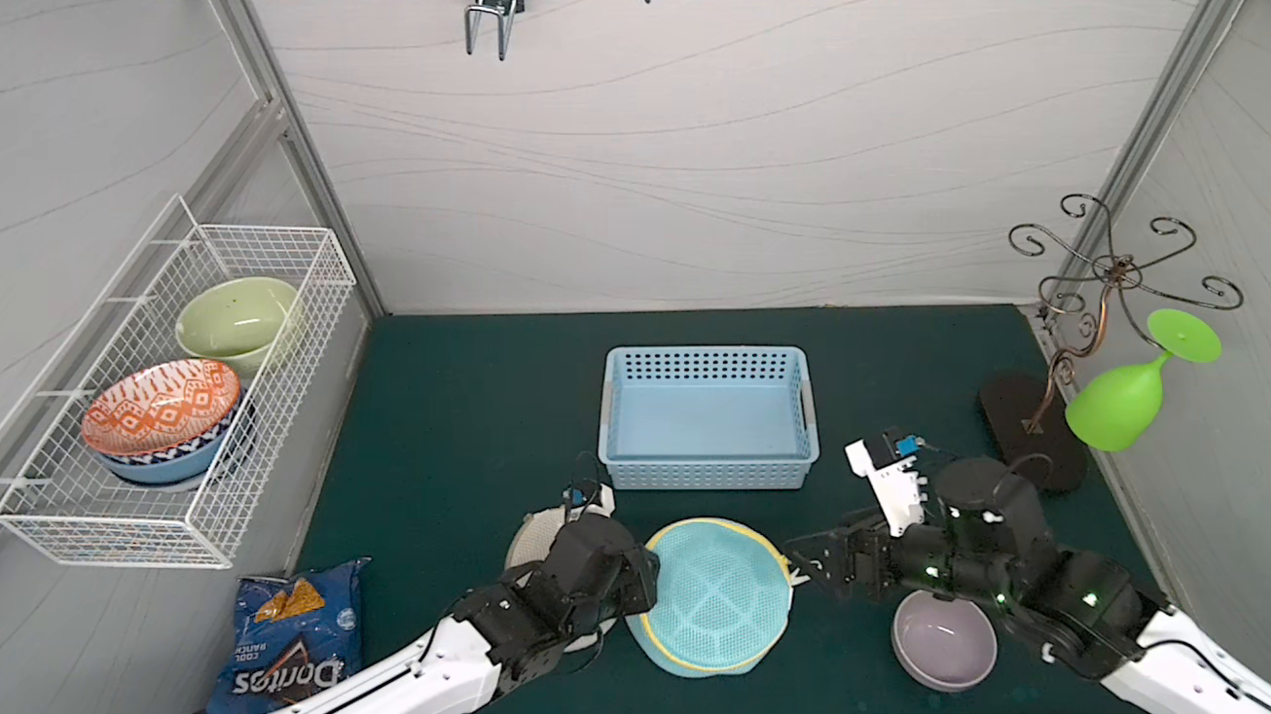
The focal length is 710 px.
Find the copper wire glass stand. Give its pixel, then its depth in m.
(1065, 301), 1.234 m
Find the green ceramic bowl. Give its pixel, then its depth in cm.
(236, 321), 74.9 cm
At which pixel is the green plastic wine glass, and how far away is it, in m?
(1114, 408), 0.816 m
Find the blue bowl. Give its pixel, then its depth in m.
(189, 469), 0.585 m
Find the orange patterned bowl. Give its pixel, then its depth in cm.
(207, 391), 66.1 cm
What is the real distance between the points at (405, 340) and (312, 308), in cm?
48.9
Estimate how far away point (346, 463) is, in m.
1.058
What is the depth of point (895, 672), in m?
0.822
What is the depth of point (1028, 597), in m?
0.543
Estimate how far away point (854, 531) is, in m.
0.625
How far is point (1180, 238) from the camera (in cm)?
86.2
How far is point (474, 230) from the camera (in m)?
1.125
